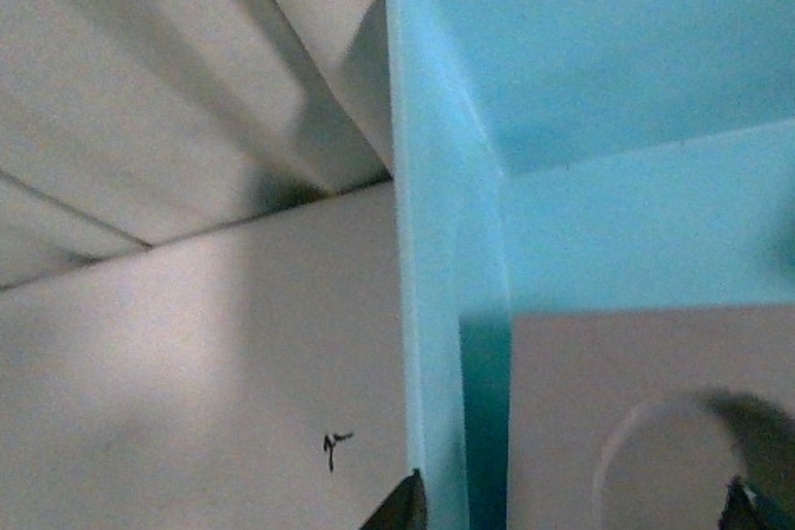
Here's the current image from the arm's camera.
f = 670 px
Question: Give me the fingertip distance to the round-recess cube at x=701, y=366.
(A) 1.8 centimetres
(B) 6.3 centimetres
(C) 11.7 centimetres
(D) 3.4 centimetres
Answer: (B)

